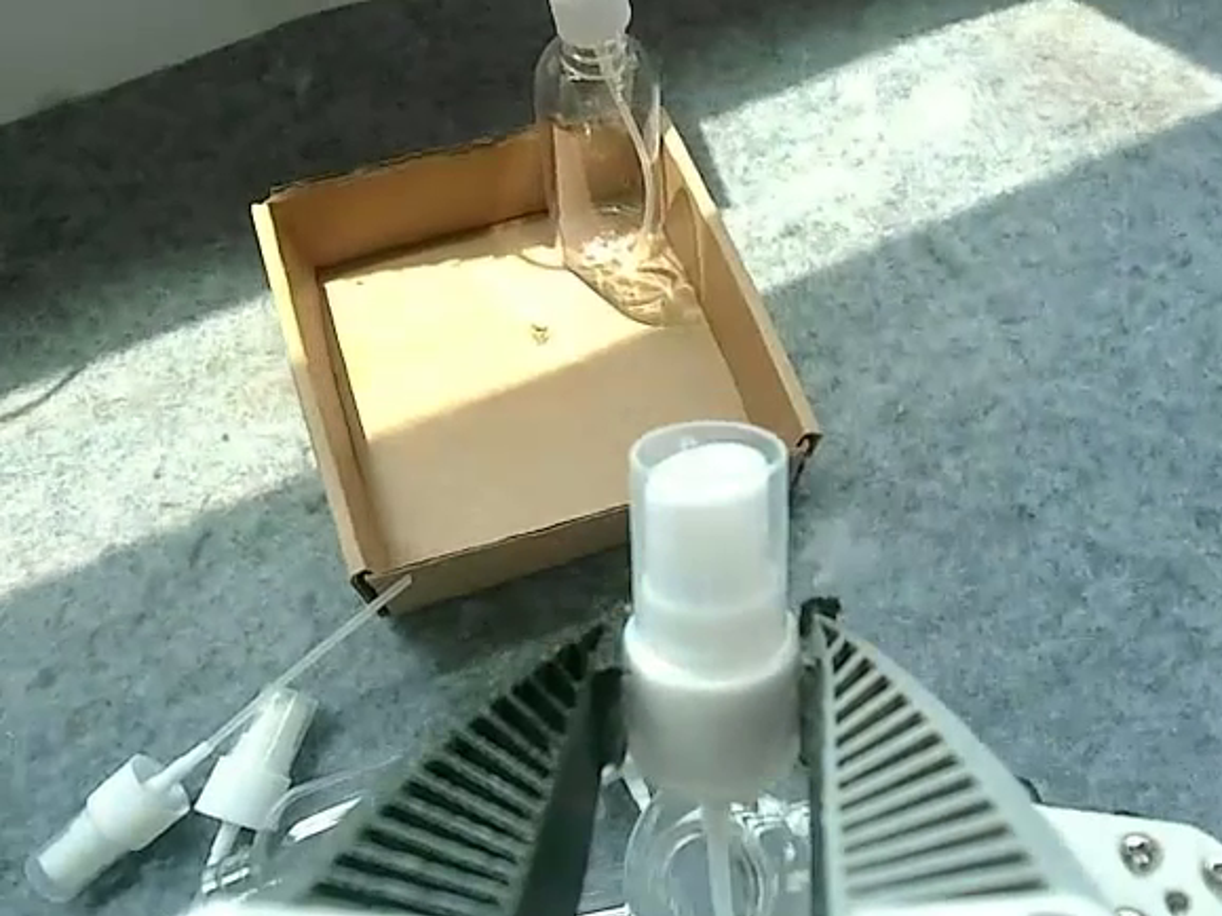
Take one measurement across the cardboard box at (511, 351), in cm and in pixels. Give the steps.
Physical size ≈ 15.3 cm
Edges: (304, 410), (751, 283)
Size in the image = sqrt((751 - 304)^2 + (410 - 283)^2) = 465 px
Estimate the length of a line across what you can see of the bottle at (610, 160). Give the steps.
Physical size ≈ 4.1 cm
Edges: (545, 170), (660, 154)
Size in the image = sqrt((660 - 545)^2 + (170 - 154)^2) = 116 px
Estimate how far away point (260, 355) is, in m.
0.36
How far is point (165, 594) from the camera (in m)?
0.32
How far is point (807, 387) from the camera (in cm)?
36.1
